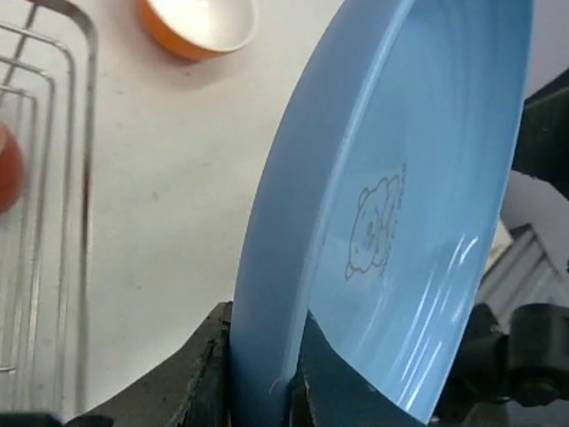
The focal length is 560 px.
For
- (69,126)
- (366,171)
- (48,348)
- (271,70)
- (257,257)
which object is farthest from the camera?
(271,70)

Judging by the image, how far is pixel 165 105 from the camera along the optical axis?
19.57 inches

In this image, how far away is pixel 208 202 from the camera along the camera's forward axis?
0.490m

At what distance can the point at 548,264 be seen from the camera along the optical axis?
0.801 metres

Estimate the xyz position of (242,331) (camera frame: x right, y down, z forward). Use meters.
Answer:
(-0.008, 0.022, 0.103)

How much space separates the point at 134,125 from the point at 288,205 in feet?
1.311

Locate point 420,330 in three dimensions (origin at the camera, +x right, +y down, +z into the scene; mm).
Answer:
(59, 50, 237)

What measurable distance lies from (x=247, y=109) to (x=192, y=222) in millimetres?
141

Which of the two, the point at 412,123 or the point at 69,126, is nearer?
the point at 412,123

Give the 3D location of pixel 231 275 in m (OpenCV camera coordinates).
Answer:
(-0.046, 0.054, 0.480)

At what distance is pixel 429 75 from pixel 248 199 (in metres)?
0.339

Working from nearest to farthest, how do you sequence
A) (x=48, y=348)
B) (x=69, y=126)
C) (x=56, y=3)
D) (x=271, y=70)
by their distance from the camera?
(x=56, y=3), (x=48, y=348), (x=69, y=126), (x=271, y=70)

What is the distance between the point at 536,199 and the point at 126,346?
0.615m

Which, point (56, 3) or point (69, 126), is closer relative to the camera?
point (56, 3)

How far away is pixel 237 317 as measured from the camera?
105 mm

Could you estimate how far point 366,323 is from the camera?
0.672 feet

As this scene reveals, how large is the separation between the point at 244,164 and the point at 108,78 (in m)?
0.140

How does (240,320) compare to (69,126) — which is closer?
(240,320)

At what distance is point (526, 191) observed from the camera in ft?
2.582

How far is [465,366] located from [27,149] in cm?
45.3

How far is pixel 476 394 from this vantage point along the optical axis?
1.854ft

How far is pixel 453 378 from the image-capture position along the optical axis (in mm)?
577

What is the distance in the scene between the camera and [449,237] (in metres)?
0.245
